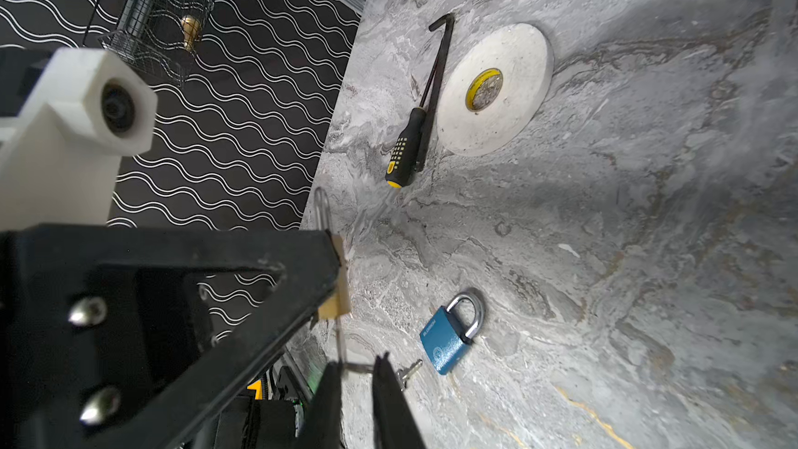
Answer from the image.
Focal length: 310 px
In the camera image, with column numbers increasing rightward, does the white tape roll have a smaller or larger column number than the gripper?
larger
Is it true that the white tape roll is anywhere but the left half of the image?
yes
